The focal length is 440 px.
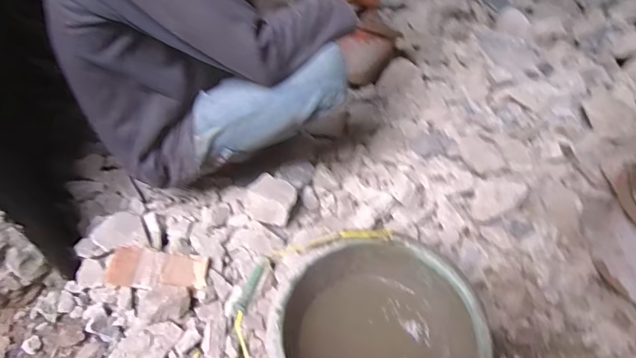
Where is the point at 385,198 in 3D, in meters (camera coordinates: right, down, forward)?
(0.146, 0.042, 0.950)

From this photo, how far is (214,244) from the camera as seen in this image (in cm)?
88.2

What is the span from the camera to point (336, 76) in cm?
76.5

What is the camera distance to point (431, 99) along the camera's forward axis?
47.23 inches

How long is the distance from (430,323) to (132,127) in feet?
2.004

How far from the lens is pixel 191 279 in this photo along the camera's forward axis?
2.695ft

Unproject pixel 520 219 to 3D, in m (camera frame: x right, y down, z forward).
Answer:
(0.432, 0.087, 0.939)

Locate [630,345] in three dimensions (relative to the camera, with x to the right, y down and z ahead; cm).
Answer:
(53.4, 28.4, 75.4)

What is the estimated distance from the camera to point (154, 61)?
743 millimetres

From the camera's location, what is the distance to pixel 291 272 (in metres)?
0.623

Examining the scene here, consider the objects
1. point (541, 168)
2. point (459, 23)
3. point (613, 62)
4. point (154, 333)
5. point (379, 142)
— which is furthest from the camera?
point (459, 23)

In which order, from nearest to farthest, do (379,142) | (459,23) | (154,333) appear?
(154,333)
(379,142)
(459,23)

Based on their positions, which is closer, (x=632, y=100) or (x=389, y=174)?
(x=389, y=174)

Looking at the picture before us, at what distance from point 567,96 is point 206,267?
994mm

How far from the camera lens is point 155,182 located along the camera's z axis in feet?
2.784

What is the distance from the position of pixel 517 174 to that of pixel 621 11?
1.081 m

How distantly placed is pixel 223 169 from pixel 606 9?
158.0 centimetres

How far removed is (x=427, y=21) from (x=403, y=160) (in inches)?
30.92

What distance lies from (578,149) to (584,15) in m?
0.787

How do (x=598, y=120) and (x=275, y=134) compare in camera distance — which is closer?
(x=275, y=134)

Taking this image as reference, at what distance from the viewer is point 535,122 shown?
1.124m

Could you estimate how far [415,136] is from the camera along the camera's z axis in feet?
3.628

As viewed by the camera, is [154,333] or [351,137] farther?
[351,137]
